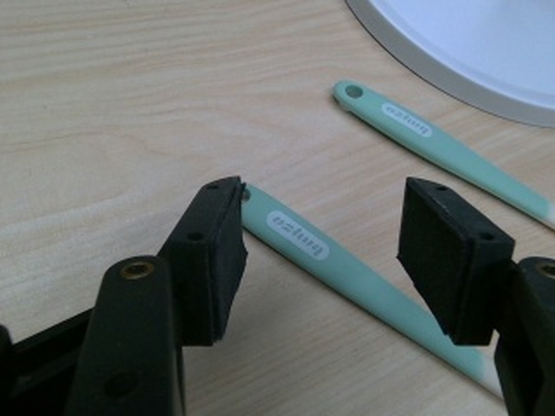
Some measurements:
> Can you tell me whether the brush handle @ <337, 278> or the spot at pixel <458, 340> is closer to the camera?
spot at pixel <458, 340>
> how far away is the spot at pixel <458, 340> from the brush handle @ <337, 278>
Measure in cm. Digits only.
4.8
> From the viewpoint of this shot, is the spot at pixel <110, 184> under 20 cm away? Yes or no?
Yes.
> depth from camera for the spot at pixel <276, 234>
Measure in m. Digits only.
0.127
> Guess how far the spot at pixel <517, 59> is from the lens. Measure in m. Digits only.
0.187
